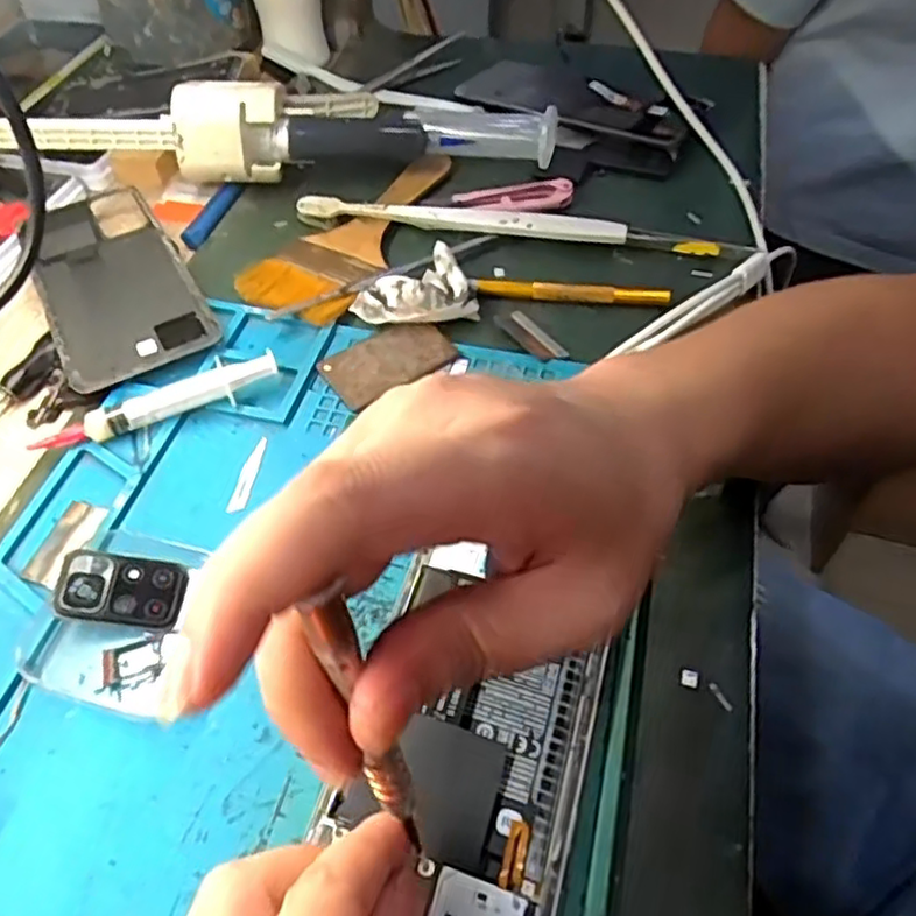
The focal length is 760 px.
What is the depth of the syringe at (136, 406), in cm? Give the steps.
Edges: (30, 449), (276, 365)
True size across the line of sight ~ 11.8 cm
Size in the image = sqrt((276 - 30)**2 + (449 - 365)**2) = 260 px
Distance from the camera = focal length * true size / size in the image = 760 * 11.8 / 260 = 34.5 cm
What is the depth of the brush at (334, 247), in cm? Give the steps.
Edges: (241, 299), (451, 165)
True size across the line of sight ~ 14.3 cm
Size in the image = sqrt((451 - 241)**2 + (299 - 165)**2) = 249 px
Distance from the camera = focal length * true size / size in the image = 760 * 14.3 / 249 = 43.6 cm
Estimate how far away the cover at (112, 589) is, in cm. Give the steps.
Edges: (57, 581), (183, 599)
True size across the line of sight ~ 4.8 cm
Size in the image = sqrt((183 - 57)**2 + (599 - 581)**2) = 127 px
Distance from the camera = focal length * true size / size in the image = 760 * 4.8 / 127 = 28.7 cm
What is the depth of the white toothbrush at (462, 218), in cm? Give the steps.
Edges: (296, 206), (628, 232)
True size across the line of sight ~ 18.7 cm
Size in the image = sqrt((628 - 296)**2 + (232 - 206)**2) = 333 px
Distance from the camera = focal length * true size / size in the image = 760 * 18.7 / 333 = 42.7 cm
